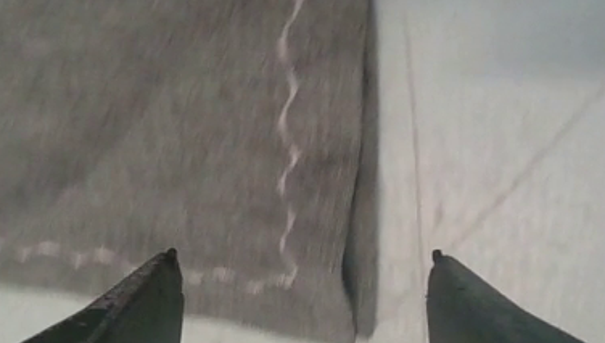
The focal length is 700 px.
depth reading for the surface at x=219, y=74: 20.0 cm
range to the surface at x=456, y=107: 18.3 cm
range to the surface at x=462, y=105: 18.2 cm
